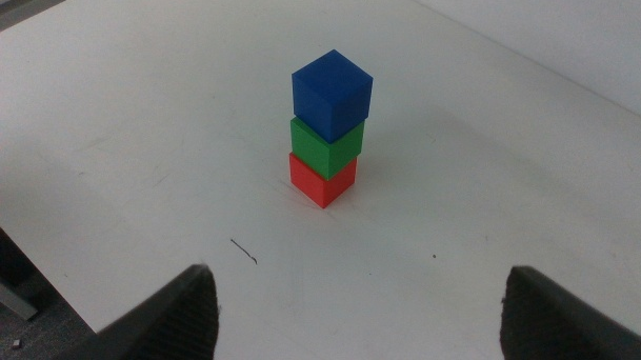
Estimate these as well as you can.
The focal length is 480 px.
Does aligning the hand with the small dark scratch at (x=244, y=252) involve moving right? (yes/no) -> no
